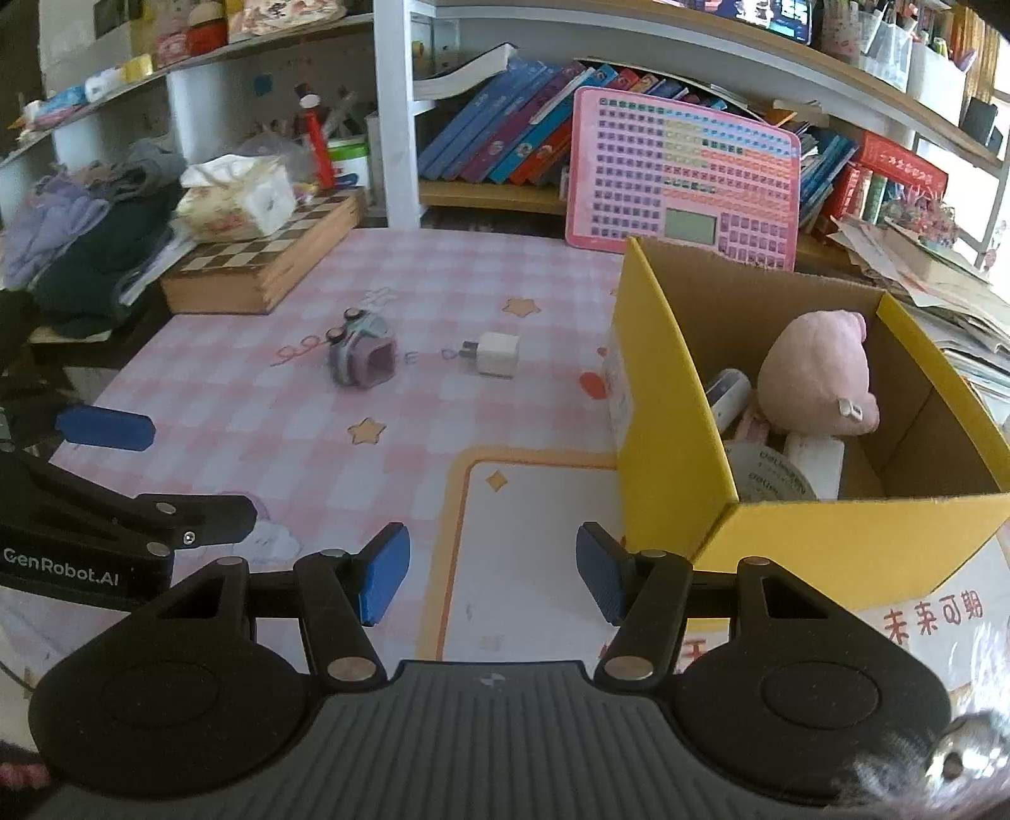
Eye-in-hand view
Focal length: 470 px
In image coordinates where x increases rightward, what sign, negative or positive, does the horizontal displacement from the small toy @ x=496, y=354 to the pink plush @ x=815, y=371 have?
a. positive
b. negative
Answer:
a. positive
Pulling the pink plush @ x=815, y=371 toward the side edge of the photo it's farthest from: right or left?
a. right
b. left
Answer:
b. left
